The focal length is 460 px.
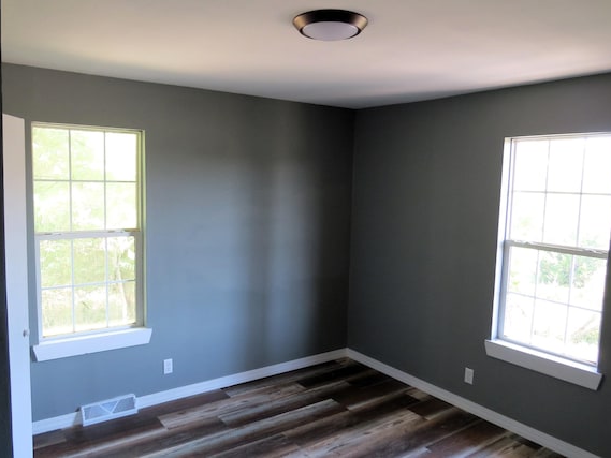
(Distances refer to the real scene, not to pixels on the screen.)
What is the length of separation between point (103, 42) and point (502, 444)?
11.3 feet

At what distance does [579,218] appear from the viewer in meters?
3.01

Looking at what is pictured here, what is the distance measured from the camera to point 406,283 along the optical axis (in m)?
4.07

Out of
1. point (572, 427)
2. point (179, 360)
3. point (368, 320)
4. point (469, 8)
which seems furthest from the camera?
point (368, 320)

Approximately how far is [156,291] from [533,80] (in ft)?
9.81

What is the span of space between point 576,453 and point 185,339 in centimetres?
282

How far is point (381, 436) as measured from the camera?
324 cm

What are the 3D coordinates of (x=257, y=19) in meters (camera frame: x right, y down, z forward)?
(-0.20, -0.86, 1.90)

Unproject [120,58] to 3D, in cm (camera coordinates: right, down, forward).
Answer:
(-105, -97, 261)

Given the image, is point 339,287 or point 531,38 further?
point 339,287

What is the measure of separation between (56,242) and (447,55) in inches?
107

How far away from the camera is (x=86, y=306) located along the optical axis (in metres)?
3.29

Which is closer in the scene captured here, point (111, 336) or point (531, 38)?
point (531, 38)

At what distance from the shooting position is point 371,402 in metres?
3.73

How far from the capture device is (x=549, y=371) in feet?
10.1

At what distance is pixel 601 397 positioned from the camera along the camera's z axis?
2.87m

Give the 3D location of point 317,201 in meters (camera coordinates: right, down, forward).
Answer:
(0.11, -0.26, 4.32)

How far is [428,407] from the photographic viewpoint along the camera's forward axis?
3672 mm

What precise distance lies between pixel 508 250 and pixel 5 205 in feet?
10.4

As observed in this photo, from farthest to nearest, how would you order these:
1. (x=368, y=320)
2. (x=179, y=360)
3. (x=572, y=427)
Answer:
(x=368, y=320) > (x=179, y=360) > (x=572, y=427)

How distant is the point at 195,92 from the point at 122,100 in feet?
1.81

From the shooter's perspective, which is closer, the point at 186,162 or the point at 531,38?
the point at 531,38

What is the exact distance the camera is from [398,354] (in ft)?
13.7
